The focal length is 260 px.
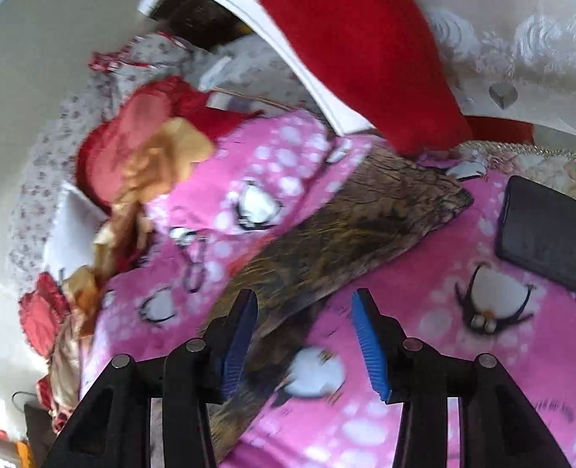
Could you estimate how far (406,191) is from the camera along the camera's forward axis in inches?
6.75

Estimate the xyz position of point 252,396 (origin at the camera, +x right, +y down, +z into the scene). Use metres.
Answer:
(-0.022, 0.094, 0.130)

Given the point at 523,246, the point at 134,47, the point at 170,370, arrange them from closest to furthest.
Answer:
1. the point at 170,370
2. the point at 523,246
3. the point at 134,47

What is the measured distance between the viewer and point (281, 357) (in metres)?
0.136

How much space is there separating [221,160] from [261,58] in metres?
0.335

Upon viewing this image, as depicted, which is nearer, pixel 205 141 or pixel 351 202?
pixel 351 202

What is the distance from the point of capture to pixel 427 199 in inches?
6.18

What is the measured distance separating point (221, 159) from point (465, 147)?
23.6cm

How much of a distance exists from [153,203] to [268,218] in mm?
166

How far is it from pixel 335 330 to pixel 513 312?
9.9 cm

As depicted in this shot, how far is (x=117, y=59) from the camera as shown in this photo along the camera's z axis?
574 millimetres

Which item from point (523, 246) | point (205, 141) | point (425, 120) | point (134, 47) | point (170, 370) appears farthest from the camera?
point (134, 47)

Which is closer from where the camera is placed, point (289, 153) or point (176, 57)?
point (289, 153)

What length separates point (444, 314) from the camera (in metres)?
0.111

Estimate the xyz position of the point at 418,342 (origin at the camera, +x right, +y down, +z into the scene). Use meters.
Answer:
(0.042, 0.036, 0.072)

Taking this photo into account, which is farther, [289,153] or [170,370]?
[289,153]

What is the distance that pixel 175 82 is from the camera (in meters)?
0.572

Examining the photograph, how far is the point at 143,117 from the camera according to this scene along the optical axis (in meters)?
0.542

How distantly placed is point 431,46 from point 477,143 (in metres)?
0.104

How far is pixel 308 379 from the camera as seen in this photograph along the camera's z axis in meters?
0.126

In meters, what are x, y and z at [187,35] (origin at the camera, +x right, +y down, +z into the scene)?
(-0.383, -0.714, 0.699)

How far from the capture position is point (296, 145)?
263 mm

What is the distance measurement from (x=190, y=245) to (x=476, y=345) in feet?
0.935
